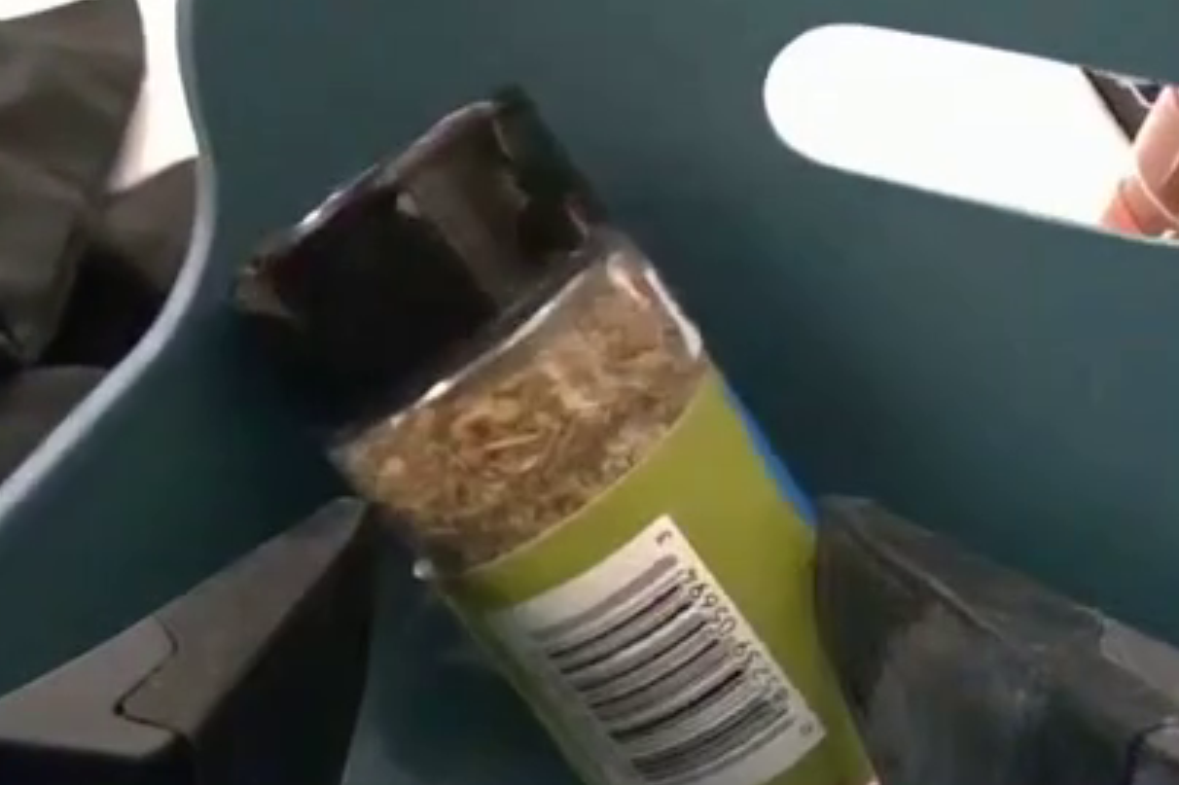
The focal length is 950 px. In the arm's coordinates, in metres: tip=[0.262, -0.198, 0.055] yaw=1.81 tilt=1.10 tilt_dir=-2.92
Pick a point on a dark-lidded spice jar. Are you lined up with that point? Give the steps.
Dark-lidded spice jar: at (585, 520)
Spot straight below the gripper: (607, 548)
Error right in the image ≈ -0.004 m
Error up in the image ≈ -0.005 m, ignoring height (the point only appears above the landing spot because of the viewpoint)
Image right, in the arm's axes = (cos(yaw), sin(yaw)) = (cos(1.81), sin(1.81)) = (-0.237, 0.972)
Image up, in the arm's axes = (-sin(yaw), cos(yaw)) = (-0.972, -0.237)
Move = error right × image right + error up × image up = -0.004 × (-0.237, 0.972) + (-0.005) × (-0.972, -0.237) = (0.006, -0.003) m
New position = tip + move = (0.262, -0.198) + (0.006, -0.003) = (0.268, -0.201) m
Length of the move = √(0.006² + (-0.003)²) = 0.007 m
Lined up (within 0.02 m)? 0.007 < 0.02, so yes
